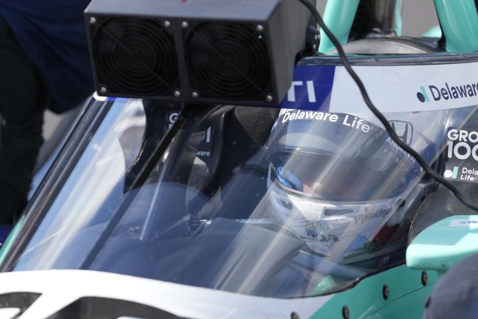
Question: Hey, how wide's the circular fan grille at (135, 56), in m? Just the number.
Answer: 0.13

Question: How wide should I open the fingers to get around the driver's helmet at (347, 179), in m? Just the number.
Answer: 0.26

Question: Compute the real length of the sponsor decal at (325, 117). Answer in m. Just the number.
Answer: 0.15

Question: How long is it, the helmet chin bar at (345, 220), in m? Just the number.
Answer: 0.22

